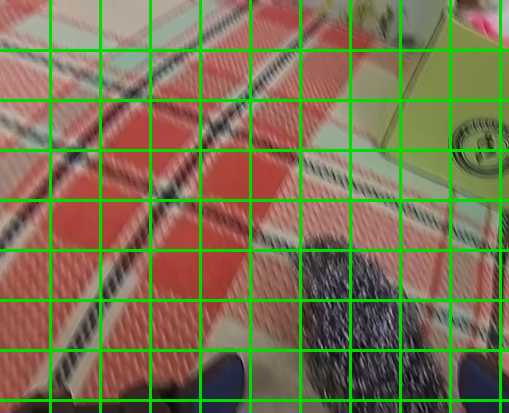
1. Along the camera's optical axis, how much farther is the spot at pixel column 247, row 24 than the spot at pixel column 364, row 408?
It's 0.177 m farther away.
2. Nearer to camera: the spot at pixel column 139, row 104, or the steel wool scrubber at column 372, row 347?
That's the steel wool scrubber at column 372, row 347.
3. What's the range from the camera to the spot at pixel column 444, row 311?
About 0.194 m.
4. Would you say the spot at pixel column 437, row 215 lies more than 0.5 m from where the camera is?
Nope.
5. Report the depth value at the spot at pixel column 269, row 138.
Maybe 0.240 m.
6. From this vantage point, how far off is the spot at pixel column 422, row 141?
0.232 m from the camera.
